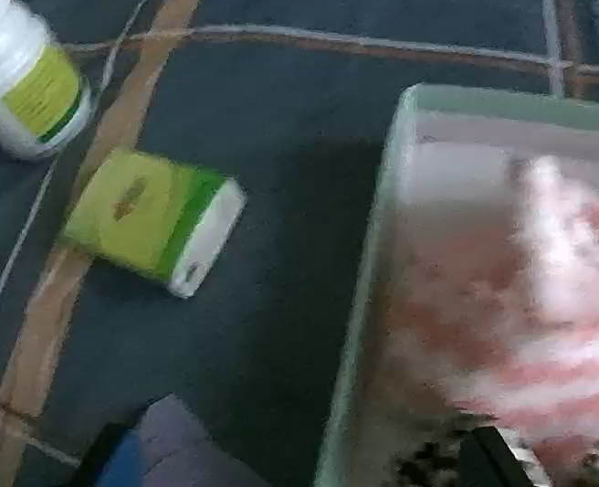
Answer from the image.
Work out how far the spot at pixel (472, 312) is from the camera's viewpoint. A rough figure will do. Around 6 inches
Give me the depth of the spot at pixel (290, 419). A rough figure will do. Around 7 inches
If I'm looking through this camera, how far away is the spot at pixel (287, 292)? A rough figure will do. Around 8 inches
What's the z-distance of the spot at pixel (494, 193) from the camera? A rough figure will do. Around 8 inches
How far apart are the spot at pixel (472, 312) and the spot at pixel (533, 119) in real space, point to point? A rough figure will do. Around 4 inches
